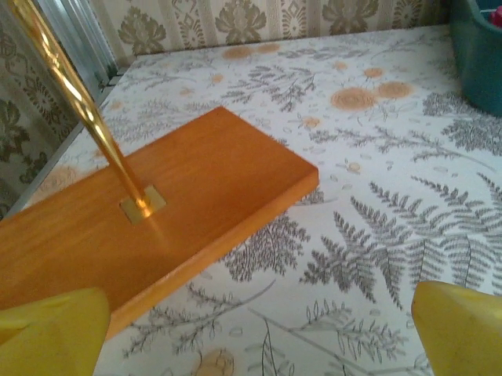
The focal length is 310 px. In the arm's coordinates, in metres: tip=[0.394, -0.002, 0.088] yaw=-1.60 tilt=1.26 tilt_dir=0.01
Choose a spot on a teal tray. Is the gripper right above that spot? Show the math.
Teal tray: at (476, 39)
Going straight down, the gripper lands at: (278, 370)
Gap right in the image ~ 0.167 m
Gap up in the image ~ 0.198 m
Image right, in the arm's axes = (cos(yaw), sin(yaw)) = (cos(-1.60), sin(-1.60)) = (-0.029, -1.000)
Image up, in the arm's axes = (-sin(yaw), cos(yaw)) = (1.000, -0.029)
Move = gap right * image right + gap up * image up = 0.167 * (-0.029, -1.000) + 0.198 * (1.000, -0.029) = (0.193, -0.173) m
Goal = tip + move = (0.394, -0.002) + (0.193, -0.173) = (0.587, -0.175) m
Length of the move = sqrt(0.193**2 + (-0.173)**2) = 0.259 m
Lined up (within 0.02 m)? 0.259 >= 0.02, so no
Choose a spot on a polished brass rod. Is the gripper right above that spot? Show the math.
Polished brass rod: at (55, 52)
Going straight down, the gripper lands at: (278, 370)
Gap right in the image ~ -0.089 m
Gap up in the image ~ 0.104 m
Image right, in the arm's axes = (cos(yaw), sin(yaw)) = (cos(-1.60), sin(-1.60)) = (-0.029, -1.000)
Image up, in the arm's axes = (-sin(yaw), cos(yaw)) = (1.000, -0.029)
Move = gap right * image right + gap up * image up = -0.089 * (-0.029, -1.000) + 0.104 * (1.000, -0.029) = (0.107, 0.086) m
Goal = tip + move = (0.394, -0.002) + (0.107, 0.086) = (0.501, 0.084) m
Length of the move = sqrt(0.107**2 + 0.086**2) = 0.137 m
Lined up (within 0.02 m)? 0.137 >= 0.02, so no
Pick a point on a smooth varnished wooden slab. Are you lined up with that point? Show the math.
Smooth varnished wooden slab: at (225, 179)
Going straight down, the gripper lands at: (278, 370)
Gap right in the image ~ -0.027 m
Gap up in the image ~ 0.113 m
Image right, in the arm's axes = (cos(yaw), sin(yaw)) = (cos(-1.60), sin(-1.60)) = (-0.029, -1.000)
Image up, in the arm's axes = (-sin(yaw), cos(yaw)) = (1.000, -0.029)
Move = gap right * image right + gap up * image up = -0.027 * (-0.029, -1.000) + 0.113 * (1.000, -0.029) = (0.114, 0.024) m
Goal = tip + move = (0.394, -0.002) + (0.114, 0.024) = (0.508, 0.022) m
Length of the move = sqrt(0.114**2 + 0.024**2) = 0.116 m
Lined up (within 0.02 m)? 0.116 >= 0.02, so no
